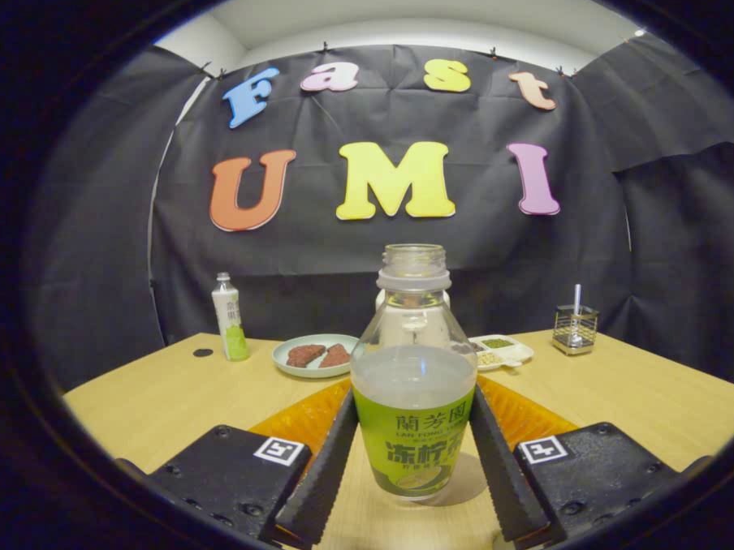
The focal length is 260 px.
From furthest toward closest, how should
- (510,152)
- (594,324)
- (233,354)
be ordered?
(510,152) → (233,354) → (594,324)

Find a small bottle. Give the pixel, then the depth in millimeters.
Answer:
(229, 317), 494 millimeters

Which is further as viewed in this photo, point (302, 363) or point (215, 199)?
point (215, 199)

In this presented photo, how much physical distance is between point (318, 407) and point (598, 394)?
383mm

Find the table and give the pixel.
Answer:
(651, 400)

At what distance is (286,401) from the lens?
33.4 cm

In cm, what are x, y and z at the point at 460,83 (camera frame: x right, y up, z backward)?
(30.0, 83.7, -67.4)

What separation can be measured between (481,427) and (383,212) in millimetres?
661

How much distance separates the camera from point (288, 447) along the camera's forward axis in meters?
0.070

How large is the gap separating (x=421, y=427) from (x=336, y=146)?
81.5 cm

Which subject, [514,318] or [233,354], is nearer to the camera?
[233,354]

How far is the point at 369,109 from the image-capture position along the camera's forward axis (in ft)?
2.293

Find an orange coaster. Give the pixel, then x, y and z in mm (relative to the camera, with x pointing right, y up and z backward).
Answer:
(300, 421), at (-34, -75, -98)

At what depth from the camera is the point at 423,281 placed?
10.6 cm

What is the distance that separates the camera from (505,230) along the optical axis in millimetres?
654

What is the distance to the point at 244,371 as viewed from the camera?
1.459 feet

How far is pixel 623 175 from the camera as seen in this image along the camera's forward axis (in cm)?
56.8

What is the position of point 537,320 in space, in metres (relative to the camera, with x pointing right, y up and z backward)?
(0.503, -0.161, -0.650)

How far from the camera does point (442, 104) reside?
68.2 cm

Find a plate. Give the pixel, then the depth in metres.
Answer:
[316, 357], 0.513 metres

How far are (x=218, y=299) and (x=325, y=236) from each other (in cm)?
34.6
